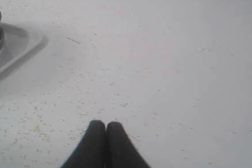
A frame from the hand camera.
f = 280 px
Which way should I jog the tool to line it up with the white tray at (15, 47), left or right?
left
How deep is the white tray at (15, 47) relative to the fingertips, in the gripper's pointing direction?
~0.371m
